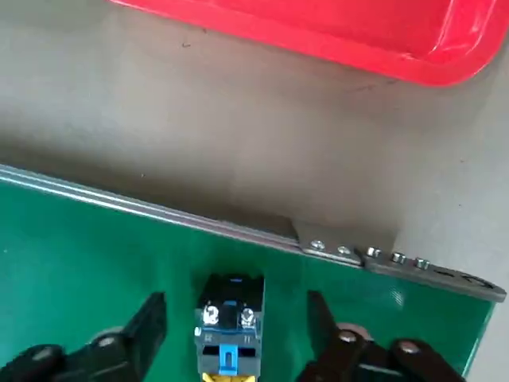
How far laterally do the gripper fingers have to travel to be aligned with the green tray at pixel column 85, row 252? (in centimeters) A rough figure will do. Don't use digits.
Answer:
nine centimetres left
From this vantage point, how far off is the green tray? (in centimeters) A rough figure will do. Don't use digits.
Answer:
seventeen centimetres
